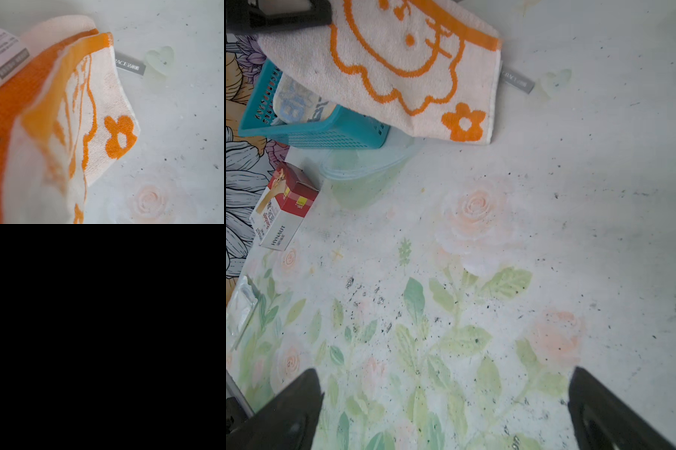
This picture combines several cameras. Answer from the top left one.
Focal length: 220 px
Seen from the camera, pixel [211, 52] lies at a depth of 31.4 cm.
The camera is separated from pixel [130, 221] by 29.3 cm.
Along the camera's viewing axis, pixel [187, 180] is 31.1 cm out.
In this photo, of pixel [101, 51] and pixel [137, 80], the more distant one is pixel [137, 80].
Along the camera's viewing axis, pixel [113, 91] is 25.2 cm out.
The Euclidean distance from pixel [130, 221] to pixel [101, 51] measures 18.7 cm.
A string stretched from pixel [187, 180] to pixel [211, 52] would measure 14.5 cm.
